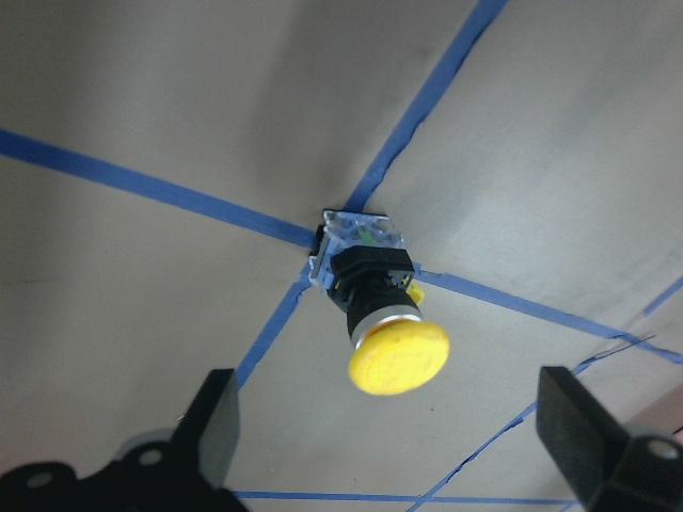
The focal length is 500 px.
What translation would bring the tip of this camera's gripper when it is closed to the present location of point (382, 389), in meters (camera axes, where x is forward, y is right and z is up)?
(0.029, 0.001, -0.013)

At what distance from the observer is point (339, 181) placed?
0.715 feet

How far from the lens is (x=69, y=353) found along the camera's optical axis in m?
0.248

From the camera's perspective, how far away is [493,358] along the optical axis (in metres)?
0.342

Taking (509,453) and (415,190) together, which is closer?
(415,190)

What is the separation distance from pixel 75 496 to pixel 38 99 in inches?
5.29

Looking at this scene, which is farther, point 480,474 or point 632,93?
point 480,474

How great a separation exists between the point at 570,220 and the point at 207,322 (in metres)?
0.199

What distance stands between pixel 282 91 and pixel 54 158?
0.087 meters

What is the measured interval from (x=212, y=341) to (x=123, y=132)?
12.5 cm

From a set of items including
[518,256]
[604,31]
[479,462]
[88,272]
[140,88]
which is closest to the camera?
[140,88]

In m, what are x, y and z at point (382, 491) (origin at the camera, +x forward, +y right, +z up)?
(0.444, 0.029, -0.211)

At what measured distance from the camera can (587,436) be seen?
0.112 m

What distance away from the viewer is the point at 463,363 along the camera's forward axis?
33.7 cm

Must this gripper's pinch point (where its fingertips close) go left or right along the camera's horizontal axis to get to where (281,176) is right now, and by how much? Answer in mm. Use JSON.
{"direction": "left", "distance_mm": 40}

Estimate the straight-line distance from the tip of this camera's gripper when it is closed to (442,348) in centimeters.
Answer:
3.3

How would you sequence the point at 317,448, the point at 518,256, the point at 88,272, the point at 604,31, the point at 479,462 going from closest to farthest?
the point at 604,31 < the point at 88,272 < the point at 518,256 < the point at 317,448 < the point at 479,462

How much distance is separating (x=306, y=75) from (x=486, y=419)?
12.58 inches

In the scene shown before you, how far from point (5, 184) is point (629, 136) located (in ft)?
0.882

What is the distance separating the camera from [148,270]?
0.226m

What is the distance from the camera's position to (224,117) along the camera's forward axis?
0.187m

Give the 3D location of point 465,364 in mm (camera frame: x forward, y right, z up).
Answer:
(339, 78, -75)

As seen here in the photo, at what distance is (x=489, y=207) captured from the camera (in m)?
0.248

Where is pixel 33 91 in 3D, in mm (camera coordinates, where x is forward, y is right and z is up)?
(166, -106, 54)

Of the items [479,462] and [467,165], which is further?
[479,462]

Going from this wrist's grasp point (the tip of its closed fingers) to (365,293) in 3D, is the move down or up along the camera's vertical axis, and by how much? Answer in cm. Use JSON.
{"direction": "up", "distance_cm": 2.3}

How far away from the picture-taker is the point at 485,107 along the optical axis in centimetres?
21.0
